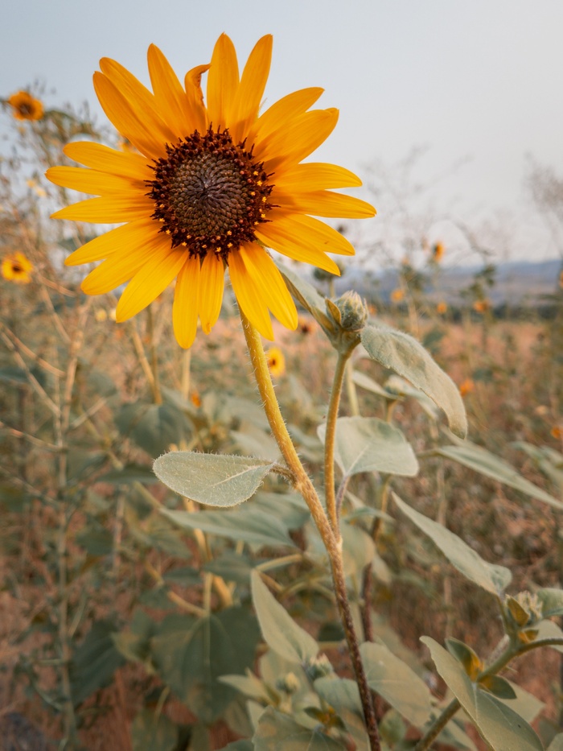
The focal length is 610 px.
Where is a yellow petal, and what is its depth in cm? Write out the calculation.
Pixel: (251, 88)
Opposite edges: (236, 142), (268, 34)
Size in the image = sqrt((268 - 236)^2 + (142 - 34)^2) = 113 px
True size: about 2.9 cm
Depth = focal length * true size / size in the image = 610 * 2.9 / 113 = 15.7 cm
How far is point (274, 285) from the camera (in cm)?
16.1
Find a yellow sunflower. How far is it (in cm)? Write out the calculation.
Pixel: (207, 191)
Opposite edges: (50, 169), (373, 212)
Size in the image = sqrt((373 - 50)^2 + (212 - 169)^2) = 326 px
True size: about 8.9 cm
Depth = focal length * true size / size in the image = 610 * 8.9 / 326 = 16.7 cm
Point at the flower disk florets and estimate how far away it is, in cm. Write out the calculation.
Pixel: (209, 194)
Opposite edges: (196, 131), (225, 258)
Size in the image = sqrt((225 - 196)^2 + (258 - 131)^2) = 130 px
True size: about 3.7 cm
Depth = focal length * true size / size in the image = 610 * 3.7 / 130 = 17.4 cm
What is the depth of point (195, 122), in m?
0.17
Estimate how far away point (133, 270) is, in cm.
16.6
